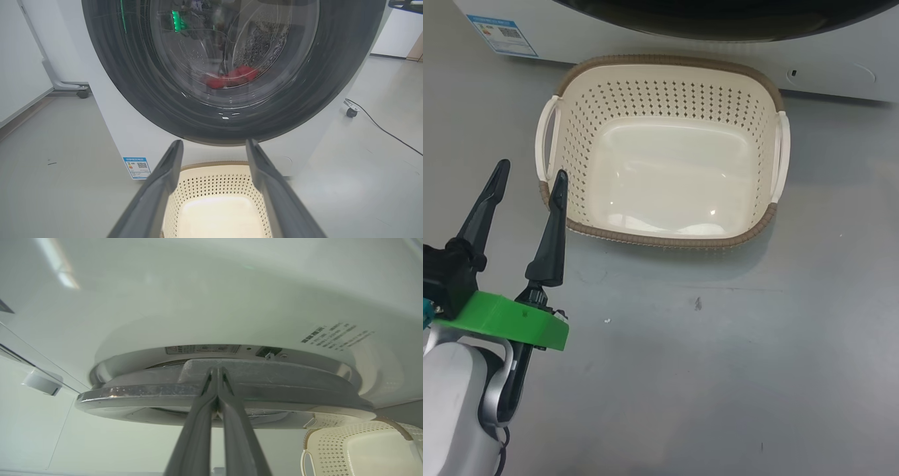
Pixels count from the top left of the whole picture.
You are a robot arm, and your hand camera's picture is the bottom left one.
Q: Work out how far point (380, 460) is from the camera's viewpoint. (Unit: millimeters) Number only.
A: 356
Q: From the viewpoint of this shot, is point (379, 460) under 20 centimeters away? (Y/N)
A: N.
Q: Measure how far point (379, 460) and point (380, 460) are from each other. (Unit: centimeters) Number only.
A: 0.4
